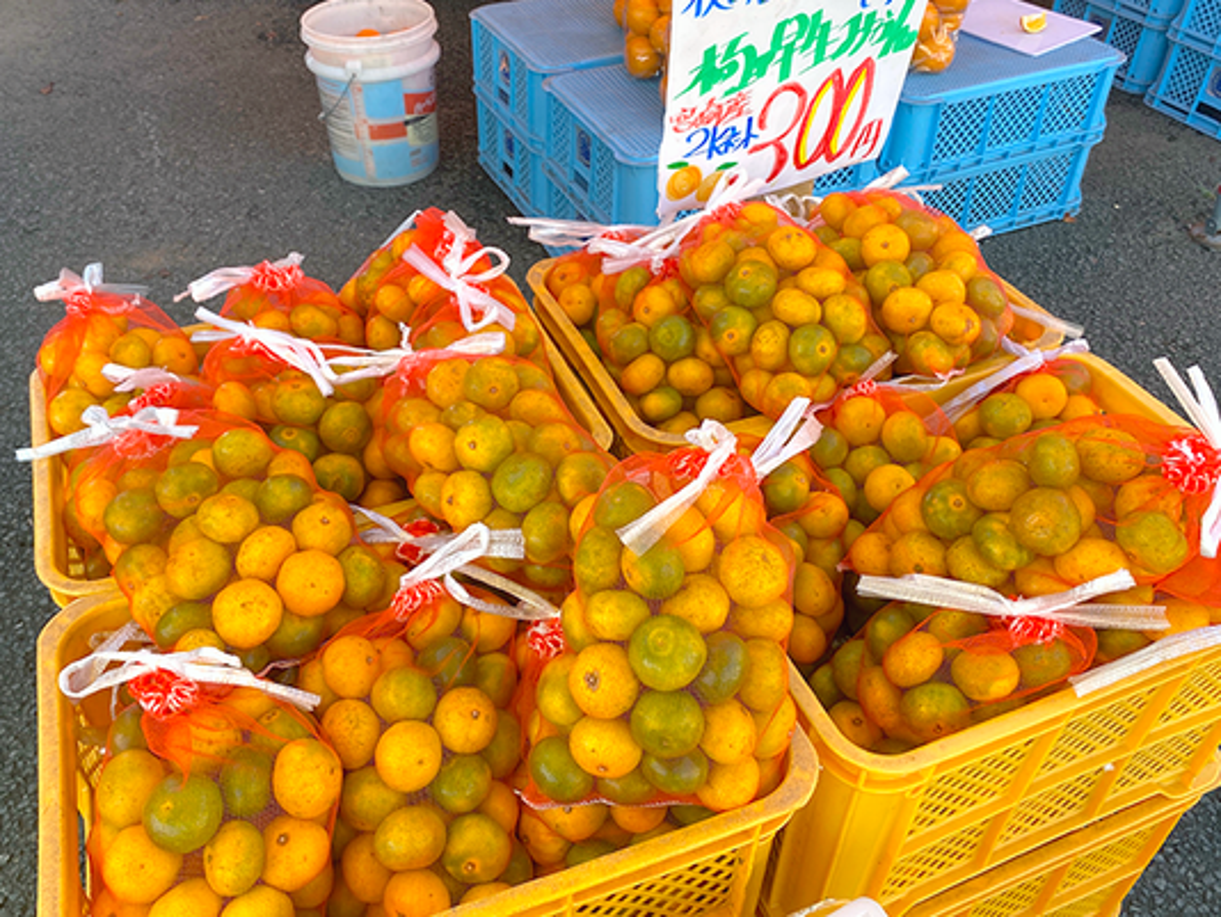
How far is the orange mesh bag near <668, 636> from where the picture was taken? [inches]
37.2 inches.

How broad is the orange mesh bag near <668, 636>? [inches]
7.2 inches.

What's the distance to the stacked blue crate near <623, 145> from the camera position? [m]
1.857 metres.

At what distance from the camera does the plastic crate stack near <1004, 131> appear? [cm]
218.6 centimetres.

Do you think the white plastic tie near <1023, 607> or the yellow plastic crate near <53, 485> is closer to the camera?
The white plastic tie.

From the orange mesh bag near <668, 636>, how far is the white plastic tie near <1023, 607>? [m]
0.314 metres.

